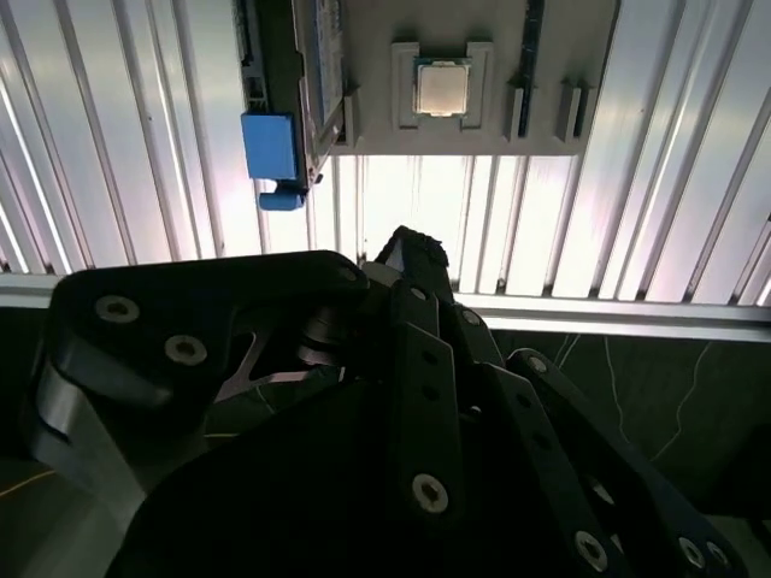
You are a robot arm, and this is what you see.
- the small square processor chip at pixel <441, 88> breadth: 3.3 cm
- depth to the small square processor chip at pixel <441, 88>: 31.0 cm
